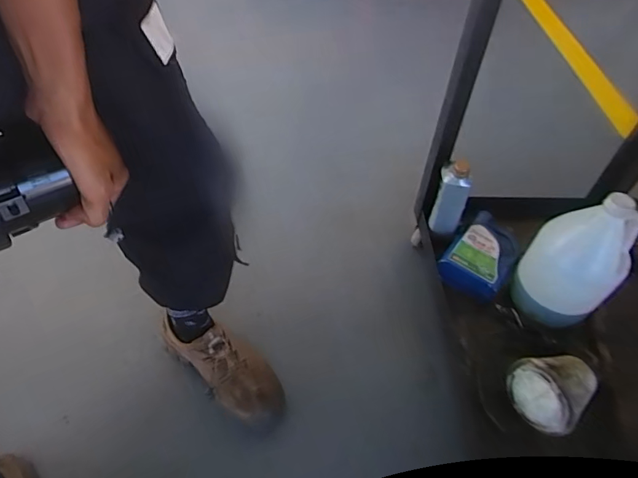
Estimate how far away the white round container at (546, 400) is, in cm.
81.1
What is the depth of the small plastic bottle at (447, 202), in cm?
96.9
